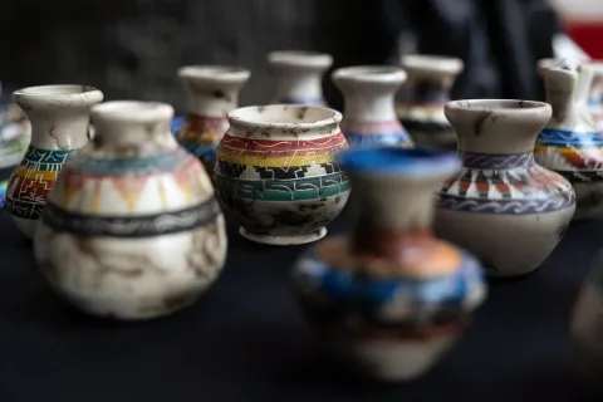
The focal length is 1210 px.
> Can you estimate how wide the small pottery vase near [390, 270] actually is?
78 millimetres.
> Give the depth of the small pottery vase near [390, 270] relative to the camera.
501 millimetres.
